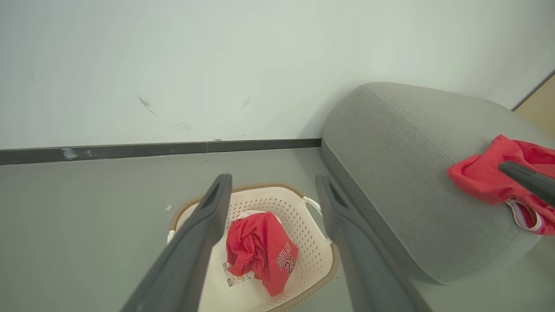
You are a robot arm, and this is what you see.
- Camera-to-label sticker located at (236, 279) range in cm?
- 44.7 cm
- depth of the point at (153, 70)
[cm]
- 45.7 cm
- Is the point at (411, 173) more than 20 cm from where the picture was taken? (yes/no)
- yes
